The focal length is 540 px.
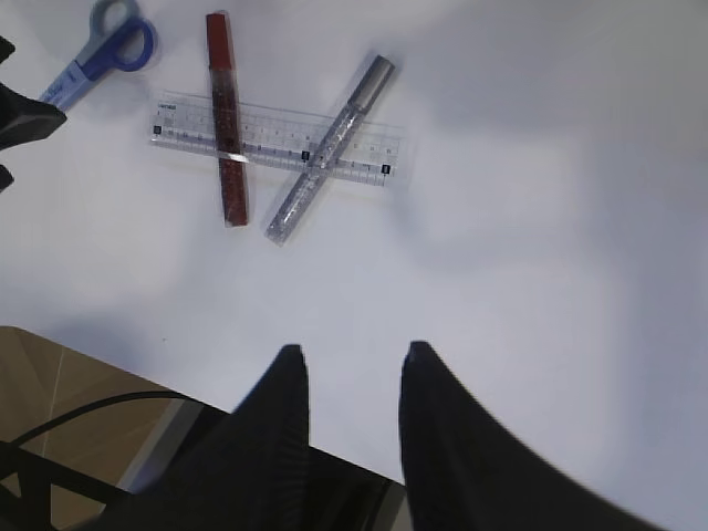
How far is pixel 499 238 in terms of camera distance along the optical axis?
31.7 centimetres

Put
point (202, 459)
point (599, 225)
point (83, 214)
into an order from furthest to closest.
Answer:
point (83, 214) → point (599, 225) → point (202, 459)

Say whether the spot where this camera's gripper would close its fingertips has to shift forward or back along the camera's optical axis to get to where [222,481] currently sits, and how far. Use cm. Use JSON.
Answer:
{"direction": "back", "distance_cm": 5.2}

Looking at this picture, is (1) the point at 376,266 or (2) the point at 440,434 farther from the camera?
(1) the point at 376,266

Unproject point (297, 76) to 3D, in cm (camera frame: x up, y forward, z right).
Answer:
(10.3, 33.4, -3.7)

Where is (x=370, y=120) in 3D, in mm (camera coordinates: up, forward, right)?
(75, 326, 8)

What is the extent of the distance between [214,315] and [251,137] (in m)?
0.12

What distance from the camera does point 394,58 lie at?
31.8cm

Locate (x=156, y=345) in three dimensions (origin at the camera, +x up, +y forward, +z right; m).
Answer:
(-0.071, 0.384, -0.141)

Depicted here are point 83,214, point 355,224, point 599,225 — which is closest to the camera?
point 599,225

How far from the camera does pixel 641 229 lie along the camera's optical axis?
0.978 feet

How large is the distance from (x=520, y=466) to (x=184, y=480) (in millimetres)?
44

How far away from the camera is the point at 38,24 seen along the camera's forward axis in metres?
0.37

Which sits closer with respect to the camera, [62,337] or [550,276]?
[550,276]

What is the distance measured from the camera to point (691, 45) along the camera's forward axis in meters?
0.28

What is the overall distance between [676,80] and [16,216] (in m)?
0.44

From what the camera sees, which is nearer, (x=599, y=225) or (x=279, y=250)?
(x=599, y=225)

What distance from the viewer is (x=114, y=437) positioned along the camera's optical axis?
4.562 feet

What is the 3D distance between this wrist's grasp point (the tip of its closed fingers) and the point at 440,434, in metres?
0.04

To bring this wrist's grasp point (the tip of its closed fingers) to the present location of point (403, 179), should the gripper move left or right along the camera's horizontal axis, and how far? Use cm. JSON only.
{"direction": "right", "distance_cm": 2.9}

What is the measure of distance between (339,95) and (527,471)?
0.936ft

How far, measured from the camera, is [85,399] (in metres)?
1.37

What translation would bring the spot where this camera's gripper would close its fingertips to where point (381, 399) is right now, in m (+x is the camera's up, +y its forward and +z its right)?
(-0.074, 0.227, 0.017)

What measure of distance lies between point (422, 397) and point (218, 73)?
0.29m

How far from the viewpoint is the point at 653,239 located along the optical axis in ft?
0.97

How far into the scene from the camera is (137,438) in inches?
54.03

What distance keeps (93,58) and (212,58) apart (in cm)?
8.6
